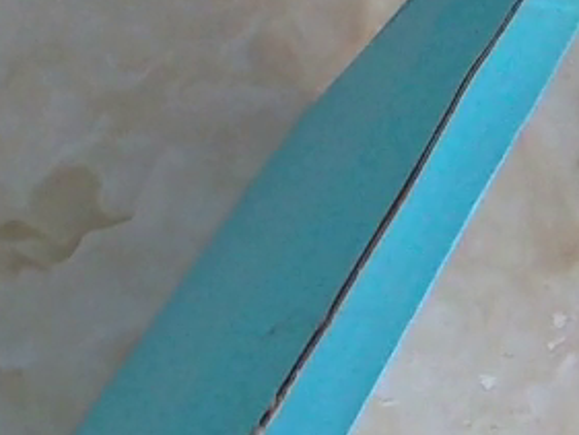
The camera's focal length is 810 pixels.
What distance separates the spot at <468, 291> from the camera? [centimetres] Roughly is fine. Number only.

33

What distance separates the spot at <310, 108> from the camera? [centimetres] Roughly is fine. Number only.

32

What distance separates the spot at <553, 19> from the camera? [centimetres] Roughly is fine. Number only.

19

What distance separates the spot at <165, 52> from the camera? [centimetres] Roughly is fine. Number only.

30

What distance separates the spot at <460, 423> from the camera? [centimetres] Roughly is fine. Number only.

31

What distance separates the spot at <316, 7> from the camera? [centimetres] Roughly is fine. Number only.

34

